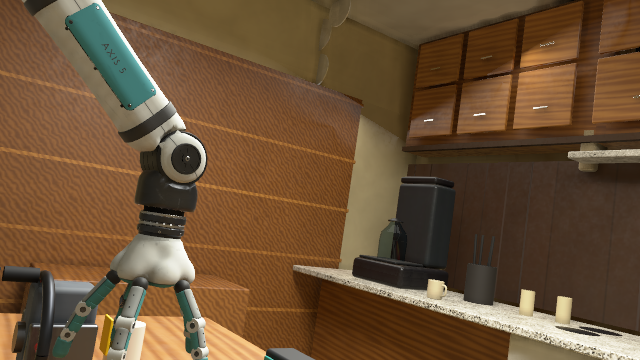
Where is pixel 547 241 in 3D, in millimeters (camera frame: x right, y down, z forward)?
(1458, 394, 3257)

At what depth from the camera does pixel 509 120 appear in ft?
11.76

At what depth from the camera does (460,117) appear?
3845 mm

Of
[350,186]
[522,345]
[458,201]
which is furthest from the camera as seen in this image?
[350,186]

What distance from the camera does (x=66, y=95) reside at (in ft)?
9.48

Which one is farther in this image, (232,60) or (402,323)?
(232,60)

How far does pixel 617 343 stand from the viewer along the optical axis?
2.17 meters

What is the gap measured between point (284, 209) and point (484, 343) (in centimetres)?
169.2

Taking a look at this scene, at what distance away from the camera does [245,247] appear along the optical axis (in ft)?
11.66

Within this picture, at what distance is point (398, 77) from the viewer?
450.2 centimetres

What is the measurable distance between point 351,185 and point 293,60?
3.653ft

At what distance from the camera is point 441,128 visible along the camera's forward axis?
398.0 centimetres

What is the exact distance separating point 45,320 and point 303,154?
317.9 cm

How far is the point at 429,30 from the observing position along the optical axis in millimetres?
4183

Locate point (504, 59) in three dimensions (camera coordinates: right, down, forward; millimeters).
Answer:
(1311, -856, 3613)

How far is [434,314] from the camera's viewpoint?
2919 millimetres

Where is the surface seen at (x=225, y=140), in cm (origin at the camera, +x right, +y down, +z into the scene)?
(-64.3, -26.9, 345.9)

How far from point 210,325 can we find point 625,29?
111.93 inches

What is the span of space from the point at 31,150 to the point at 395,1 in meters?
2.62

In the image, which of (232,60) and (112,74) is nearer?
(112,74)

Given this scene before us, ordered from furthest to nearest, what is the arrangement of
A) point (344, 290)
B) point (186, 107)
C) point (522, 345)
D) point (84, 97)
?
point (344, 290) → point (186, 107) → point (84, 97) → point (522, 345)

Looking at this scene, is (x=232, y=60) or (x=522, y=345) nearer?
(x=522, y=345)

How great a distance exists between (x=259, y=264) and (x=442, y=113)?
1.83m
